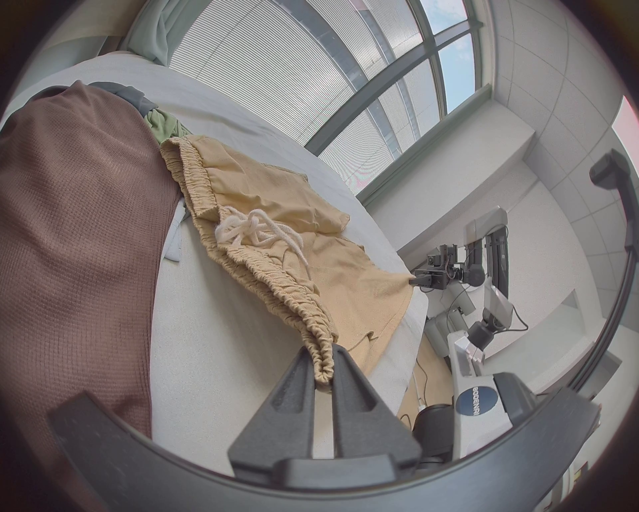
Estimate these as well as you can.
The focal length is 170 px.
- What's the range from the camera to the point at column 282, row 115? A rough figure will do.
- It's 1.06 m away.
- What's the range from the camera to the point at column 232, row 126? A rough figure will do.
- It's 0.40 m away.
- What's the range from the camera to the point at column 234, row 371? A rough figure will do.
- It's 0.11 m away.
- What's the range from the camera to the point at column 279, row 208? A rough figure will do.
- It's 0.25 m away.
